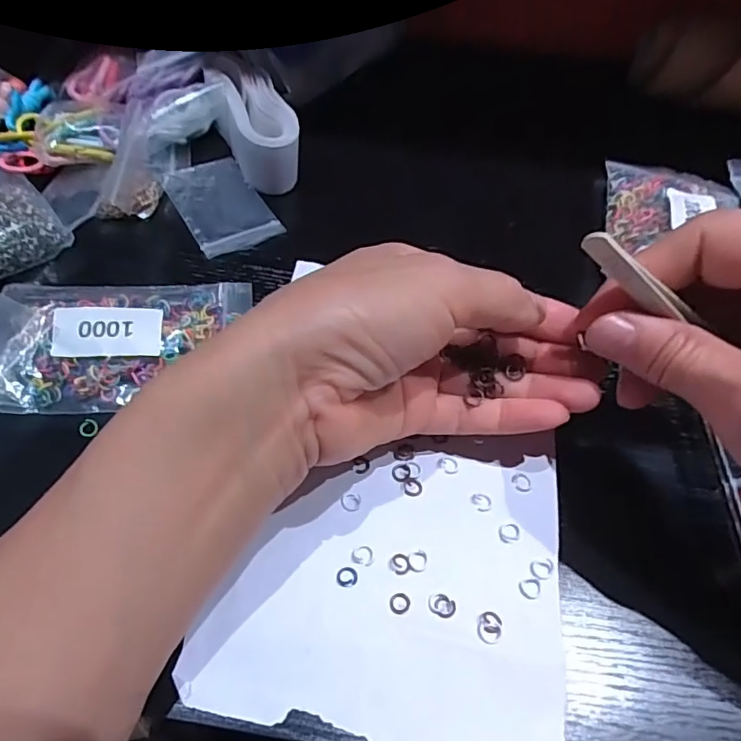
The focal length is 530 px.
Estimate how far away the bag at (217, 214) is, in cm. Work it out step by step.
Opposite edges: (197, 165), (249, 249)
Actual span: about 5.7 cm
Span in the image = sqrt((249 - 197)^2 + (249 - 165)^2) = 99 px
Depth = focal length * actual span / span in the image = 530 * 5.7 / 99 = 30.5 cm
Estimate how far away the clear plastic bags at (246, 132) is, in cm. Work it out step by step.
Opposite edges: (213, 69), (281, 195)
Actual span: about 8.6 cm
Span in the image = sqrt((281 - 213)^2 + (195 - 69)^2) = 143 px
Depth = focal length * actual span / span in the image = 530 * 8.6 / 143 = 31.9 cm
